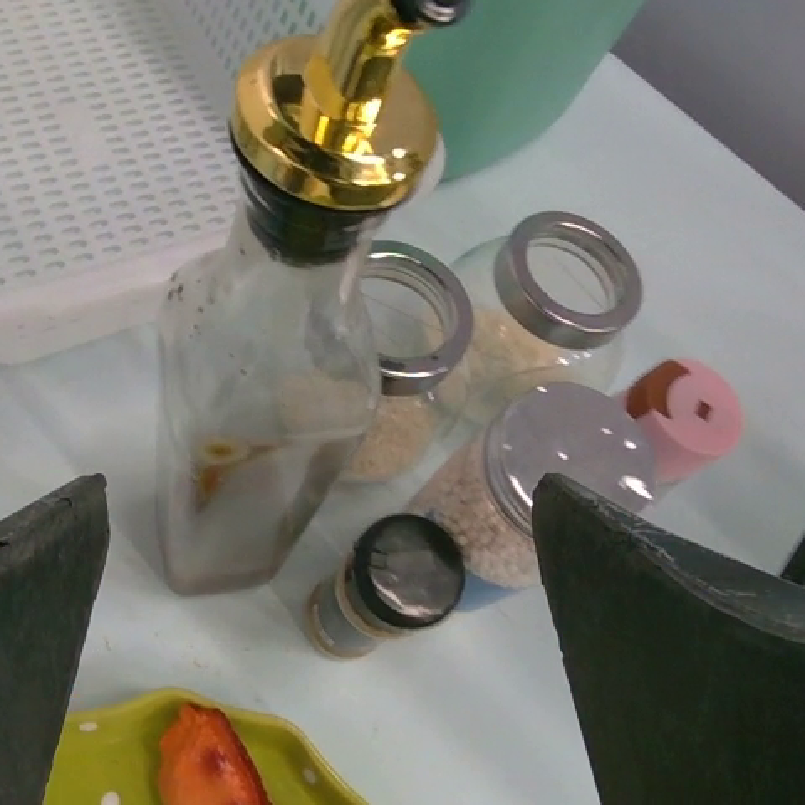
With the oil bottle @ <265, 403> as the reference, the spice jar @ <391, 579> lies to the right in the picture.
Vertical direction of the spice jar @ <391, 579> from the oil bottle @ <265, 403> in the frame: down
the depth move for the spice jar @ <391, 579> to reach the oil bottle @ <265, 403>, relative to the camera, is closer
